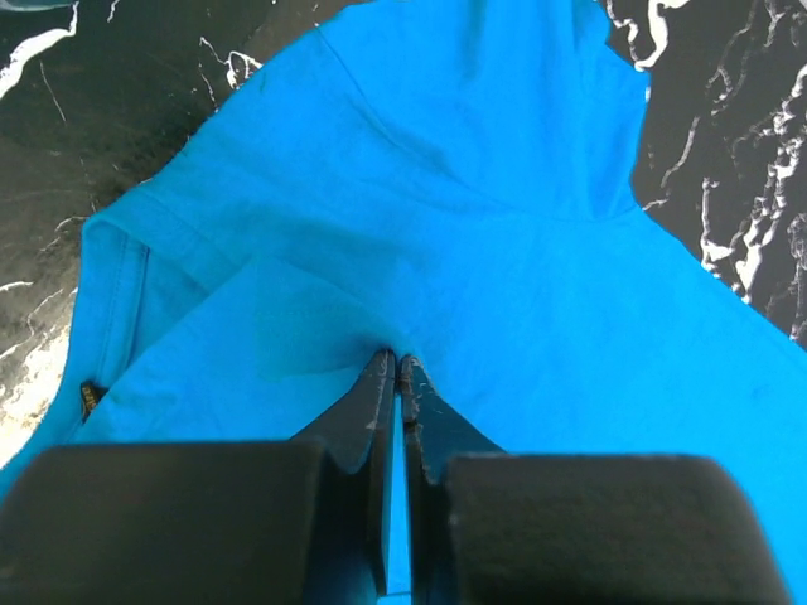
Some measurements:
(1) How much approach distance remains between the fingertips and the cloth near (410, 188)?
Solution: 11.6 cm
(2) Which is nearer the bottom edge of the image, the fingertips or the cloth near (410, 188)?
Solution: the fingertips
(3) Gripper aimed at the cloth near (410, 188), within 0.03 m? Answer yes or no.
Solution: yes
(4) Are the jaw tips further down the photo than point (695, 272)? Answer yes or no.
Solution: yes
